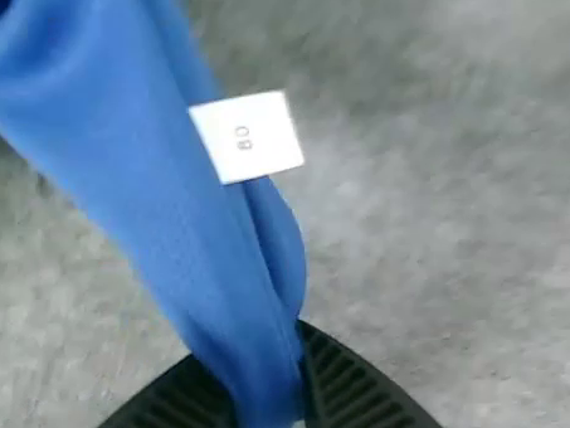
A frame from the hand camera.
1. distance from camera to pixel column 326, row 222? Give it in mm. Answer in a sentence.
Measured from the camera, pixel column 326, row 222 is 268 millimetres away.
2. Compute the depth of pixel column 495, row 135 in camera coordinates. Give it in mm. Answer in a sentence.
From the viewpoint of this photo, pixel column 495, row 135 is 269 millimetres away.
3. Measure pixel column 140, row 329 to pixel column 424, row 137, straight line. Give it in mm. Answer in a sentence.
In the real scene, pixel column 140, row 329 and pixel column 424, row 137 are separated by 160 millimetres, point to point.
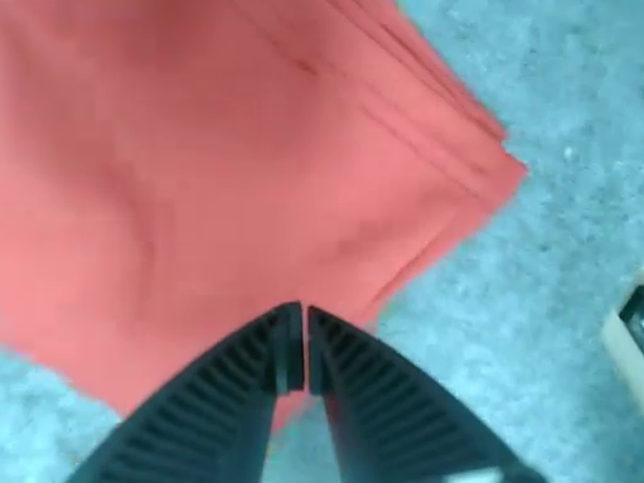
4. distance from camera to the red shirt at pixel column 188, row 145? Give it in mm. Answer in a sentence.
Measured from the camera, the red shirt at pixel column 188, row 145 is 174 millimetres away.
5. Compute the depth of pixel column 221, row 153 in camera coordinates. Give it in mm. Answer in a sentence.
From the viewpoint of this photo, pixel column 221, row 153 is 175 millimetres away.
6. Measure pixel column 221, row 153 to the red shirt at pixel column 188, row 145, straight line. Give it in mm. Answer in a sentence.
In the real scene, pixel column 221, row 153 and the red shirt at pixel column 188, row 145 are separated by 10 millimetres, point to point.
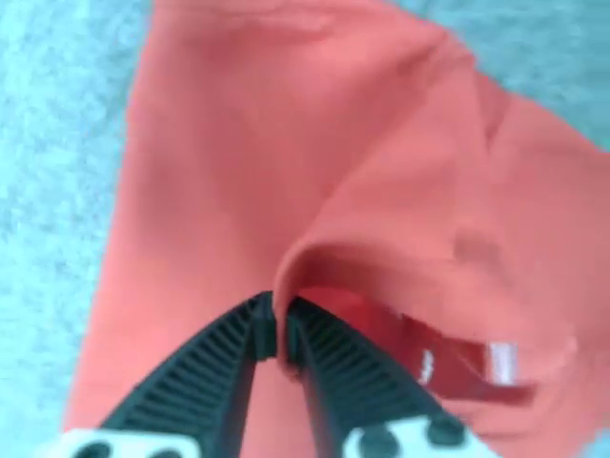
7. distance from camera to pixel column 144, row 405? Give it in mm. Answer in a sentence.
Measured from the camera, pixel column 144, row 405 is 85 millimetres away.
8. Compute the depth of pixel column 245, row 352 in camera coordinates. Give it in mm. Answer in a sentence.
From the viewpoint of this photo, pixel column 245, row 352 is 105 millimetres away.
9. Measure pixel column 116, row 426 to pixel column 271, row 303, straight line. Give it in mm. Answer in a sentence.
In the real scene, pixel column 116, row 426 and pixel column 271, row 303 are separated by 54 millimetres, point to point.
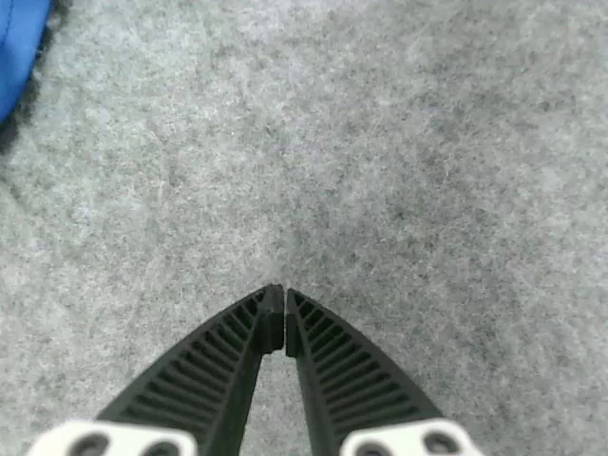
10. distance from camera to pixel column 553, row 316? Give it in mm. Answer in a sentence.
Measured from the camera, pixel column 553, row 316 is 187 millimetres away.
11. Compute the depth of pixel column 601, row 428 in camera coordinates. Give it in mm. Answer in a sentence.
From the viewpoint of this photo, pixel column 601, row 428 is 182 millimetres away.
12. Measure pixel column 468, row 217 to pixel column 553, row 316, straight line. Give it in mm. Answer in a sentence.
In the real scene, pixel column 468, row 217 and pixel column 553, row 316 are separated by 55 millimetres, point to point.
